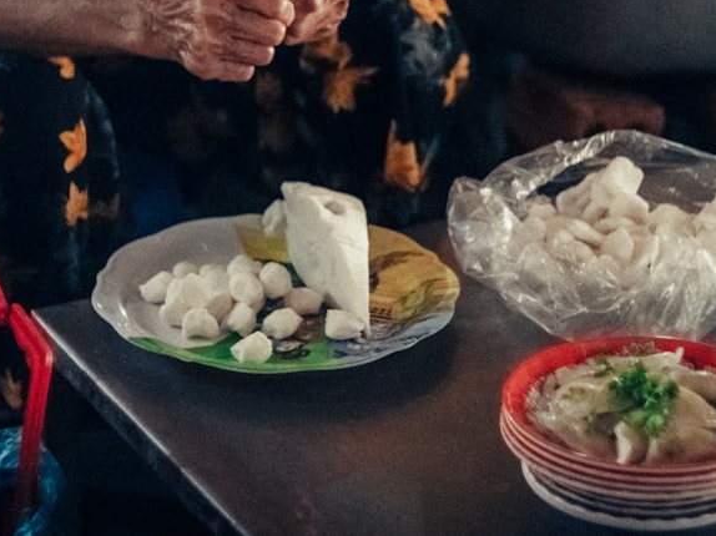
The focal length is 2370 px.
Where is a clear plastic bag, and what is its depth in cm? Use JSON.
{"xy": [591, 284], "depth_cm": 156.8}
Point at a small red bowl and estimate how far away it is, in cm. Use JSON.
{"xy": [694, 359], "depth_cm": 144.3}
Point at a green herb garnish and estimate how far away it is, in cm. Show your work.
Location: (641, 398)
Edge pixels: (604, 362), (666, 423)
Size in pixels = sqrt((666 - 604)^2 + (423 - 362)^2) = 87 px
Physical size ≈ 5.0 cm
Distance = focal length * physical size / size in pixels = 2370 * 5.0 / 87 = 136.2 cm
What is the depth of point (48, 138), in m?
1.83
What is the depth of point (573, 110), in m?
2.29
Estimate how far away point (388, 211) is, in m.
2.07
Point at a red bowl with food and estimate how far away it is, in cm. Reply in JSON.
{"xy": [664, 450], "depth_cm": 133.8}
